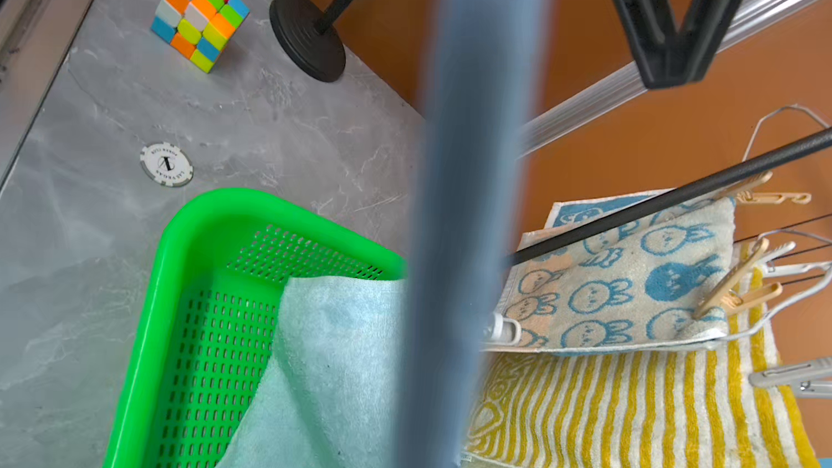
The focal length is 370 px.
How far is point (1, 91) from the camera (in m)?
0.27
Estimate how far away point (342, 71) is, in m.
0.55
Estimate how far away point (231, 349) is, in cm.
32.9
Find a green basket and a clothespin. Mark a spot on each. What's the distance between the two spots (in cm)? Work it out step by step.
Green basket: at (241, 242), depth ≈ 30.9 cm
Clothespin: at (804, 375), depth ≈ 27.3 cm
Offset in the image plane ≈ 44.1 cm
Depth offset = 30.9 − 27.3 = 3.6 cm
Distance = √(offset in the image plane² + depth offset²) = √(44.1² + 3.6²) = 44.2 cm
